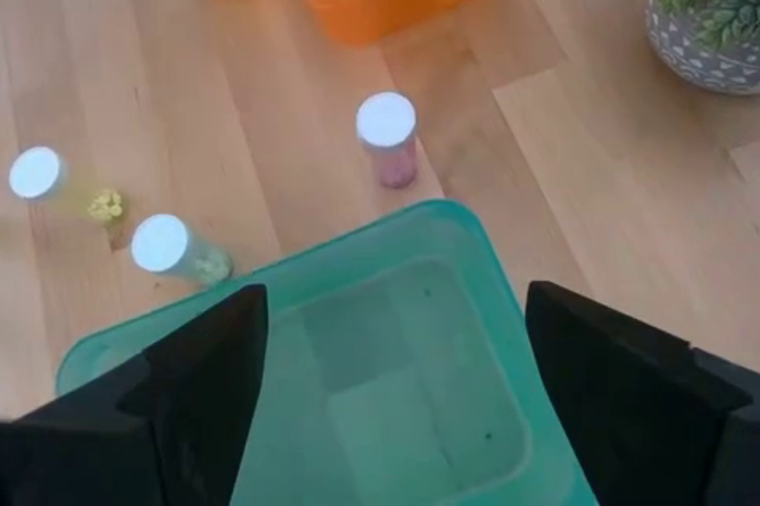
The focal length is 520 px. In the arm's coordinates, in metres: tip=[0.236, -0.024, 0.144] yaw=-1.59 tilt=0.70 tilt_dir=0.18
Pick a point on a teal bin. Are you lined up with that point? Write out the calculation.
Teal bin: at (400, 379)
Going straight down, the gripper lands at: (426, 357)
Error right in the picture ≈ -0.013 m
Error up in the picture ≈ -0.011 m
Picture right, in the arm's axes = (cos(yaw), sin(yaw)) = (cos(-1.59), sin(-1.59)) = (-0.019, -1.000)
Picture up, in the arm's axes = (-sin(yaw), cos(yaw)) = (1.000, -0.019)
Move = error right × picture right + error up × picture up = -0.013 × (-0.019, -1.000) + (-0.011) × (1.000, -0.019) = (-0.011, 0.013) m
Goal = tip + move = (0.236, -0.024) + (-0.011, 0.013) = (0.225, -0.011) m
Length of the move = √((-0.011)² + 0.013²) = 0.017 m
Lined up (within 0.02 m)? 0.017 < 0.02, so yes
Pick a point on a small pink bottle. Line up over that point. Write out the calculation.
Small pink bottle: at (387, 135)
Going straight down, the gripper lands at: (426, 357)
Error right in the picture ≈ -0.011 m
Error up in the picture ≈ 0.089 m
Picture right, in the arm's axes = (cos(yaw), sin(yaw)) = (cos(-1.59), sin(-1.59)) = (-0.019, -1.000)
Picture up, in the arm's axes = (-sin(yaw), cos(yaw)) = (1.000, -0.019)
Move = error right × picture right + error up × picture up = -0.011 × (-0.019, -1.000) + 0.089 × (1.000, -0.019) = (0.089, 0.009) m
Goal = tip + move = (0.236, -0.024) + (0.089, 0.009) = (0.325, -0.015) m
Length of the move = √(0.089² + 0.009²) = 0.089 m
Lined up before moving (within 0.02 m)? 0.089 ≥ 0.02, so no
